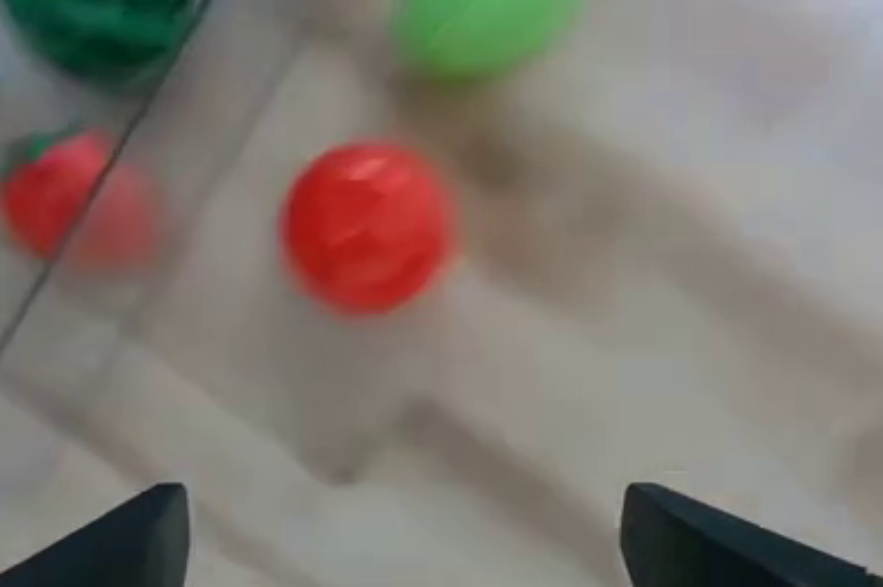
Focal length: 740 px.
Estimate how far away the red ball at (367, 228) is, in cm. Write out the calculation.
True size ~ 5.3 cm
Opposite edges: (281, 228), (456, 228)
Apparent size = 456 - 281 = 175 px
Distance = focal length * true size / apparent size = 740 * 5.3 / 175 = 22.4 cm
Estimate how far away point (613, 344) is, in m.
0.252
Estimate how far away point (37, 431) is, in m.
0.270
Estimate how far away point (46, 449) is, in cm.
26.9
